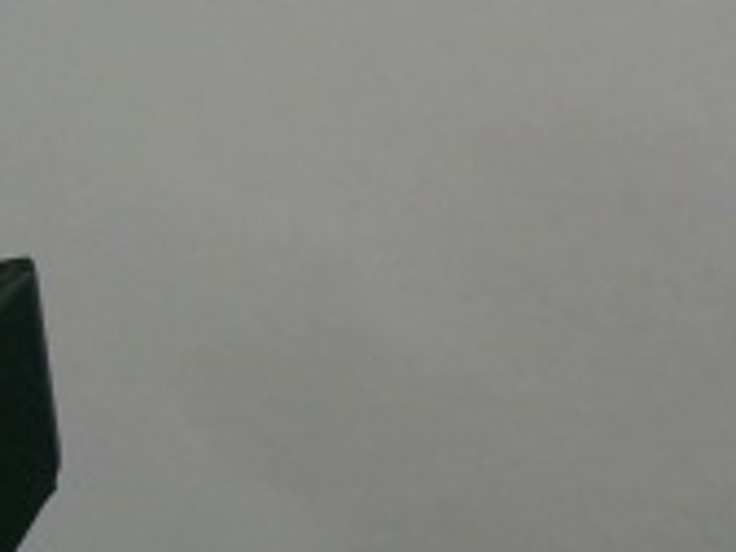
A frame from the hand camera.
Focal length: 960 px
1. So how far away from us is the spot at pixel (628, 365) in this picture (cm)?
21.4 cm
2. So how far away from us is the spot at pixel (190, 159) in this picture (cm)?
26.7 cm
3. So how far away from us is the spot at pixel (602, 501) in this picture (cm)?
19.9 cm
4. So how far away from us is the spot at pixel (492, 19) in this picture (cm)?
28.2 cm
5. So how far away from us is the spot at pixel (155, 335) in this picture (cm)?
23.7 cm
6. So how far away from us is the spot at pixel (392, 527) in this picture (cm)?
20.3 cm
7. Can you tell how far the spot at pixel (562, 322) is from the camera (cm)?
22.4 cm
